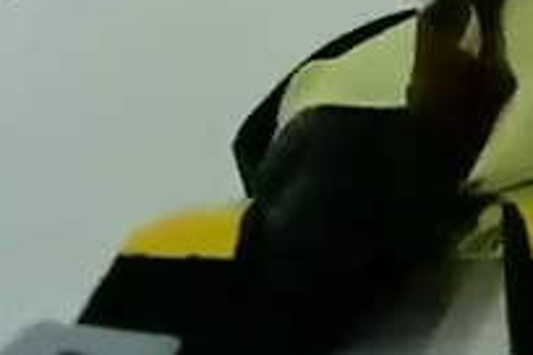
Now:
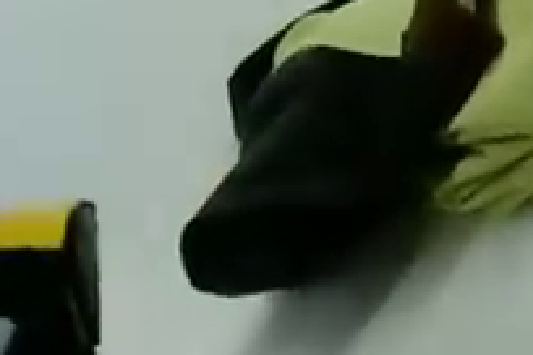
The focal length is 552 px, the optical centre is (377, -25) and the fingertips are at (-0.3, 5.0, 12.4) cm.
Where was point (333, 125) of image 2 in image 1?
[343, 193]
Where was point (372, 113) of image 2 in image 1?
[383, 175]
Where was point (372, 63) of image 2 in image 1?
[377, 116]
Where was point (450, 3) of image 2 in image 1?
[451, 48]
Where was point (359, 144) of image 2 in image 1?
[370, 207]
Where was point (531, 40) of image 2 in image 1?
out of view
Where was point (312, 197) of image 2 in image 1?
[326, 270]
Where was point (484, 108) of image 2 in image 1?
[502, 154]
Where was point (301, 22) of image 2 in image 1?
[302, 71]
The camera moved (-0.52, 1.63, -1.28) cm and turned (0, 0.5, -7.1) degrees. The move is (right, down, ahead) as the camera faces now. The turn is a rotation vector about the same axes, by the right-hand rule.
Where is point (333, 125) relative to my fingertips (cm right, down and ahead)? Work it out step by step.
In image 1: (343, 193)
Lens distortion: too large to triangulate
Estimated depth ≈ 16.8 cm
Right of the camera = (x - centre x) × depth / focal length = (333 - 377) × 16.8 / 552 = -1.3 cm
Down from the camera = (y - centre y) × depth / focal length = (125 - (-25)) × 16.8 / 552 = 4.6 cm
From the fingertips = (right, down, depth) - fingertips = (-1.3, 4.6, 16.8) - (-0.3, 5.0, 12.4) = (-1.0, -0.4, 4.4) cm
If I closed now, would that point be between the fingertips? no
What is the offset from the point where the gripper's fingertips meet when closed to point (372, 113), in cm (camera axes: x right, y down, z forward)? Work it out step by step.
In image 1: (383, 175)
Lens distortion: too large to triangulate
Estimated depth ≈ 17.2 cm
Right of the camera = (x - centre x) × depth / focal length = (372 - 377) × 17.2 / 552 = -0.2 cm
Down from the camera = (y - centre y) × depth / focal length = (113 - (-25)) × 17.2 / 552 = 4.3 cm
From the fingertips = (right, down, depth) - fingertips = (-0.2, 4.3, 17.2) - (-0.3, 5.0, 12.4) = (0.1, -0.7, 4.8) cm
If I closed now, would that point be between the fingertips? no
